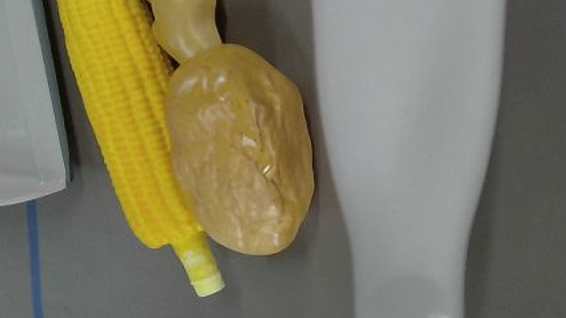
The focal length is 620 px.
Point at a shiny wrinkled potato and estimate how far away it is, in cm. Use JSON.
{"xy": [240, 144], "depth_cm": 25.1}
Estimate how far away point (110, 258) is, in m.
0.387
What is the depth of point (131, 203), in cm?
29.6
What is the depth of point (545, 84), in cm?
23.6
